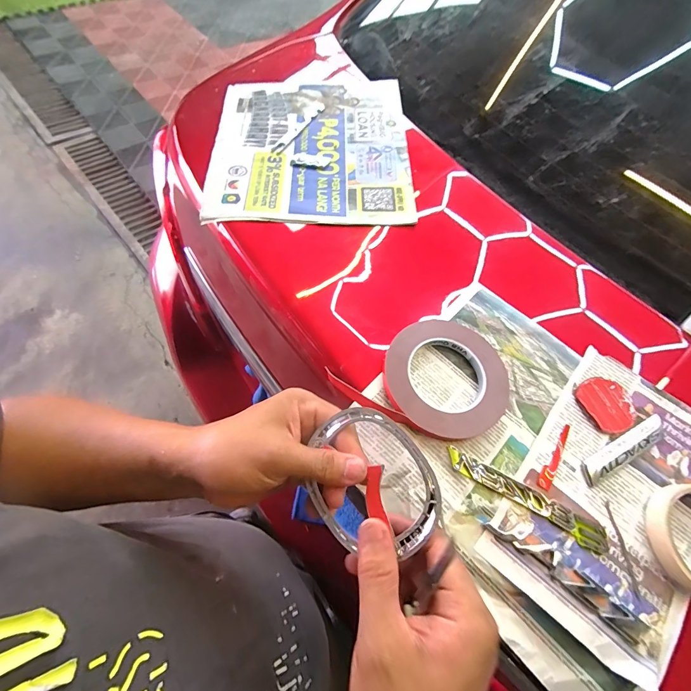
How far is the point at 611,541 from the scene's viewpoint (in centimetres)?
31.2

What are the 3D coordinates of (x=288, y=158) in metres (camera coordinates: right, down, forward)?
(-0.083, -0.272, 0.513)

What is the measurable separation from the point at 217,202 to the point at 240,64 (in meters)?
0.35

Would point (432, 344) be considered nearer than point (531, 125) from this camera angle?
Yes

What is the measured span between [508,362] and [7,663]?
0.42 metres

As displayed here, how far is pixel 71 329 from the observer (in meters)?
1.61

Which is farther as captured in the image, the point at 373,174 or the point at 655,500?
the point at 373,174

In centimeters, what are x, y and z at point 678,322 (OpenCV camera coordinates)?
(39.6, -2.7, 42.0)

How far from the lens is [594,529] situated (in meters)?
0.31

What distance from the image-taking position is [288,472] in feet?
0.78

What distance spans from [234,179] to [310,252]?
0.17 m

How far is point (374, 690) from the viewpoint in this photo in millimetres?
176

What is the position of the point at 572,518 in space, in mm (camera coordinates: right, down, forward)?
(201, 154, 313)

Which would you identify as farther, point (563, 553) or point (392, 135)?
point (392, 135)

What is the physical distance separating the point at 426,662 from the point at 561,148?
1.949 feet

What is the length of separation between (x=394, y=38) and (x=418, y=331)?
58.8cm

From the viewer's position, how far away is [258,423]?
254 mm

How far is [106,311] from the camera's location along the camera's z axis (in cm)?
166.3

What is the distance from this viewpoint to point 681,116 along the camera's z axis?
453 mm

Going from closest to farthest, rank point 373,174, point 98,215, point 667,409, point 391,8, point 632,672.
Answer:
point 632,672 → point 667,409 → point 373,174 → point 391,8 → point 98,215

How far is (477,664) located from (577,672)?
0.547ft

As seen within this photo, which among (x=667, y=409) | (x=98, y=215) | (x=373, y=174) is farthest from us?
(x=98, y=215)

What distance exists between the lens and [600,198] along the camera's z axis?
0.46 m
